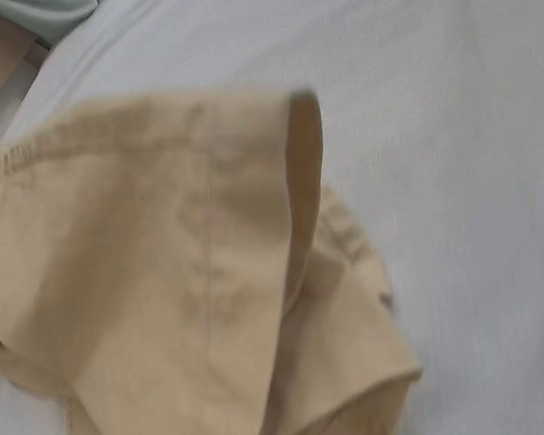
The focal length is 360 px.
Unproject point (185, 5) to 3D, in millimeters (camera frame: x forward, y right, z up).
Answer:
(468, -103, 294)

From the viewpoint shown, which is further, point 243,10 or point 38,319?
point 243,10

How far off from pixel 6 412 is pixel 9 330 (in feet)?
0.51

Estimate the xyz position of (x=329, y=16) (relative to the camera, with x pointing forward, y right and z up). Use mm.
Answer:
(254, 45, 142)

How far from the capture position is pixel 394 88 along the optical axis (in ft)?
0.62

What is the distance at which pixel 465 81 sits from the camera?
0.546 feet

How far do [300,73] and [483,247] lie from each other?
15.8cm

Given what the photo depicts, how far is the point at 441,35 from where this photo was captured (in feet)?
0.62

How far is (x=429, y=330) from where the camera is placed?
0.400ft

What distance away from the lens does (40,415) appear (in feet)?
0.67

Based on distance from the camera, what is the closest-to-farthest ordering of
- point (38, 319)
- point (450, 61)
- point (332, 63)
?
point (38, 319), point (450, 61), point (332, 63)

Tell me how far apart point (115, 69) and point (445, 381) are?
1.828 feet

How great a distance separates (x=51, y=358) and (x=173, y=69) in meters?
0.31

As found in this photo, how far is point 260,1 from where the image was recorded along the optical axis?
1.096 ft

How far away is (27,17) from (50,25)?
8.6cm

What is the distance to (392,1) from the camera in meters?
0.23

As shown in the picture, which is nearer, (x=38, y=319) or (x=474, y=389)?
(x=474, y=389)

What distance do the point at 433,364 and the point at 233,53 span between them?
27.7 cm

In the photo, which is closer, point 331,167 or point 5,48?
point 331,167

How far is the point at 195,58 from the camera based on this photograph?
344 mm

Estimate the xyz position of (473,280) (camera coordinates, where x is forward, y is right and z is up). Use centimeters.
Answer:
(12.3, 7.1, -1.9)

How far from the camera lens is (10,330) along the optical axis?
15.7 cm

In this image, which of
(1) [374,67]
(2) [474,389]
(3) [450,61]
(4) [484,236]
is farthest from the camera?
(1) [374,67]
